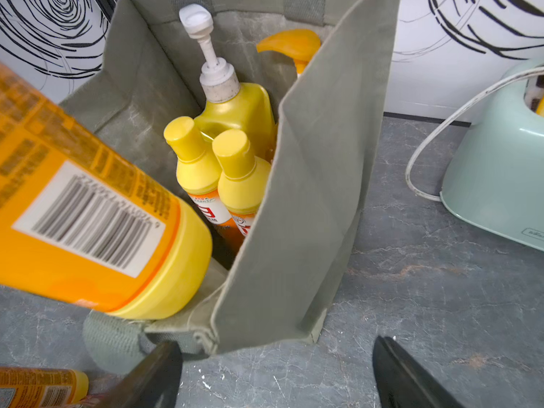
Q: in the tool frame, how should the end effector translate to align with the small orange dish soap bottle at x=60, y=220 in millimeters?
Left: 70 millimeters, up: 50 millimeters
